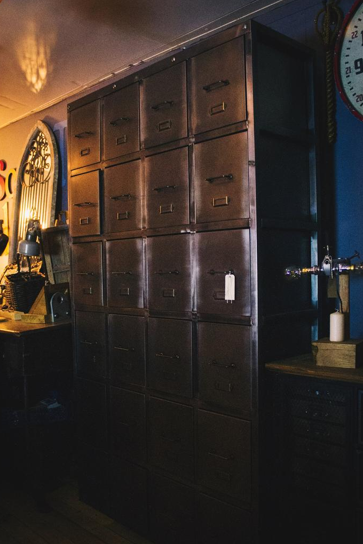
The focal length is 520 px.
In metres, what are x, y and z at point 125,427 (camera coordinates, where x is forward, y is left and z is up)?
(2.88, 0.32, -0.87)

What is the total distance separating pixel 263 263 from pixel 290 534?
119cm

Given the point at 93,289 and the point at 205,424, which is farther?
the point at 93,289

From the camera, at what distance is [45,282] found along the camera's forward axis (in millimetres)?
3990

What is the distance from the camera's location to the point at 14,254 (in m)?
5.04

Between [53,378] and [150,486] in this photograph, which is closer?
[150,486]

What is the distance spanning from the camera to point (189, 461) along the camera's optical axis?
2531 mm

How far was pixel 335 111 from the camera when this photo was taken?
2586 millimetres

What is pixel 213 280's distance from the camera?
7.87 ft

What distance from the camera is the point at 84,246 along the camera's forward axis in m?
3.17

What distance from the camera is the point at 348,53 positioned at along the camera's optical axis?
2.50 metres

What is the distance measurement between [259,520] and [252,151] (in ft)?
5.21

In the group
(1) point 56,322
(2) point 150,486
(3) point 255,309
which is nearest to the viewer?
(3) point 255,309

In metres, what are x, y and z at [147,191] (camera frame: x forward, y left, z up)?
(2.73, 0.18, 0.42)

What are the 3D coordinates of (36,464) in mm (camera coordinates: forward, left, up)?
(3328, 947, -1256)

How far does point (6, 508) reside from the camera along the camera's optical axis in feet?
10.4

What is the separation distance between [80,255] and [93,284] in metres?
0.23

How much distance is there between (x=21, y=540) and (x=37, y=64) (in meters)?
3.15

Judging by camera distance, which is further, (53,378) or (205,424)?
(53,378)

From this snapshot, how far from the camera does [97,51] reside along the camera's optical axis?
362 centimetres

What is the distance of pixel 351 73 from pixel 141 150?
1.08 m

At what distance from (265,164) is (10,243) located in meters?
3.47

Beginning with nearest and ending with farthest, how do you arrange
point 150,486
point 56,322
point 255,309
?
1. point 255,309
2. point 150,486
3. point 56,322
